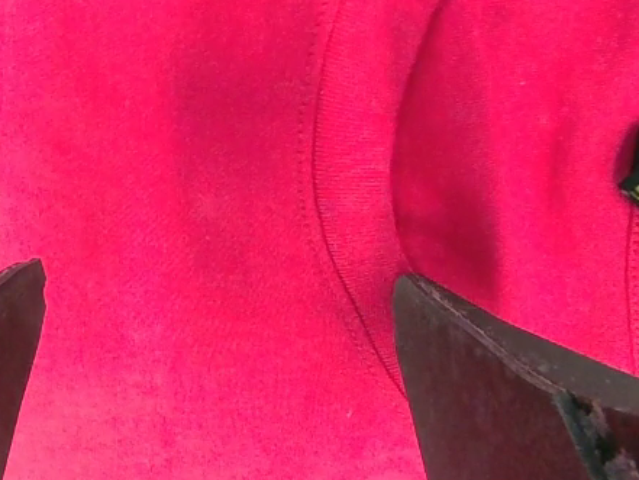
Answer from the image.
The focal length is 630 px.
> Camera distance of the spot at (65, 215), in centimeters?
15.9
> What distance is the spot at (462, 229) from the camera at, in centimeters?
15.5
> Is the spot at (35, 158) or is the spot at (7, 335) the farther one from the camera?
spot at (35, 158)
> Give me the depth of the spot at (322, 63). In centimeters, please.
14.2
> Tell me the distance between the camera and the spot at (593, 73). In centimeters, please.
14.3
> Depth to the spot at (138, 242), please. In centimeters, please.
16.1
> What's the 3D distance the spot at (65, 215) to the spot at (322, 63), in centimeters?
7.8
